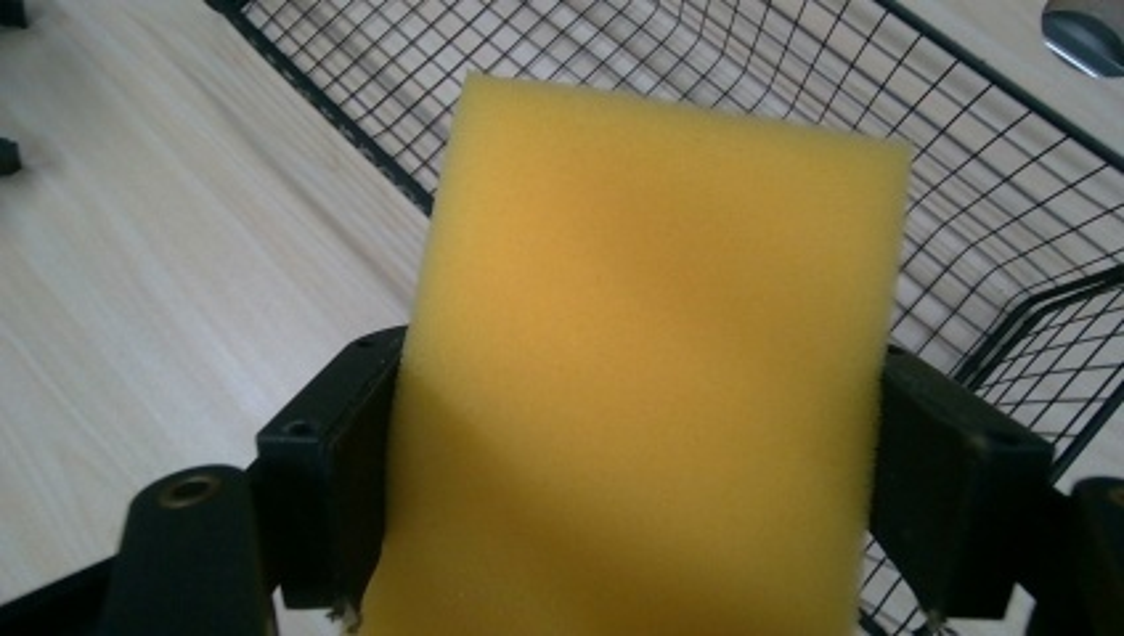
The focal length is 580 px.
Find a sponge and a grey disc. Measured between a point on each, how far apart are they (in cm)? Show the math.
Sponge: pixel (650, 345), depth ≈ 7.9 cm
Grey disc: pixel (1088, 27), depth ≈ 24.6 cm
Offset across the image ≈ 25.0 cm
Depth offset = 24.6 − 7.9 = 16.7 cm
Distance = √(offset across the image² + depth offset²) = √(25.0² + 16.7²) = 30.1 cm
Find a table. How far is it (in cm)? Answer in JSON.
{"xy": [147, 290], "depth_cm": 25.8}
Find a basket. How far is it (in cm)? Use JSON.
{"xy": [398, 80], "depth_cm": 26.9}
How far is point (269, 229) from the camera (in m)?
0.26
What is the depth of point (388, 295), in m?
0.25
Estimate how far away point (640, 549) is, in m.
0.08
